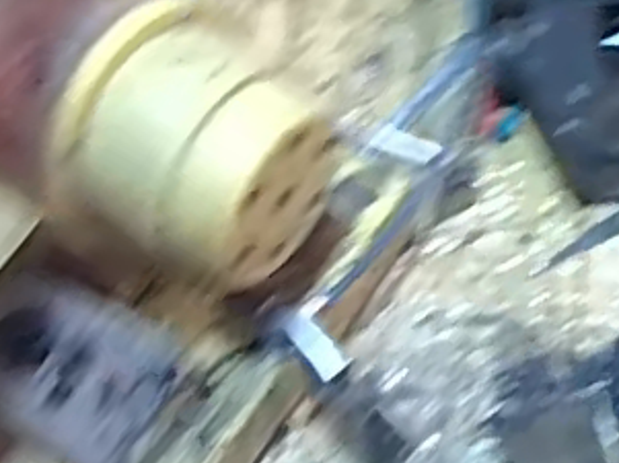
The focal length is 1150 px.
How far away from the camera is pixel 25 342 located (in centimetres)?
58.3

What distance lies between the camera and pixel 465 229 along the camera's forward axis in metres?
0.662

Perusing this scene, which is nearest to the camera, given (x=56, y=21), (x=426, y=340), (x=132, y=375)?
(x=56, y=21)

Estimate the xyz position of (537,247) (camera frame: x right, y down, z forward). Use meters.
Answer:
(0.130, 0.010, 0.649)

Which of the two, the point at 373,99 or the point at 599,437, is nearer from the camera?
the point at 599,437

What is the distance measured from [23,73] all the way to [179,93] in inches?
2.58

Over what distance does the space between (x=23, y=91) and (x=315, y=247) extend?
6.99 inches

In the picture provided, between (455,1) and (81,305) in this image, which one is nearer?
(81,305)

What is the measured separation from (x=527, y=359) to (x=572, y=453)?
57 millimetres

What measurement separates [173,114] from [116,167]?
0.034 metres

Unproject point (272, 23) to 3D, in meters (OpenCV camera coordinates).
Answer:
(-0.024, -0.136, 0.755)

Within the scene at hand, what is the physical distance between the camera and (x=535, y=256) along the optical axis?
646mm

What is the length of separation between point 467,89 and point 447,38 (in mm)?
49

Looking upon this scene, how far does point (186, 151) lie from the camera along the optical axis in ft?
1.565

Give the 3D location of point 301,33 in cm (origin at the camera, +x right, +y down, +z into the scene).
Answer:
(-0.5, -12.8, 74.5)

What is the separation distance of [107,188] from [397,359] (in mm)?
210

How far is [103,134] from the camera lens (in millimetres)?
490

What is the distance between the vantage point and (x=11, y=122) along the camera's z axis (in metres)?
0.499

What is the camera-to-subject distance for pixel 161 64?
49.5cm

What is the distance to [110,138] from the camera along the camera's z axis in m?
0.490

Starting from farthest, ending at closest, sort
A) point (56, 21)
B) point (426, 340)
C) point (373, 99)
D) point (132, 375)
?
point (373, 99) > point (426, 340) > point (132, 375) > point (56, 21)

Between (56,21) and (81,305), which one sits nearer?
(56,21)

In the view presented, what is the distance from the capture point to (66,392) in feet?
1.893
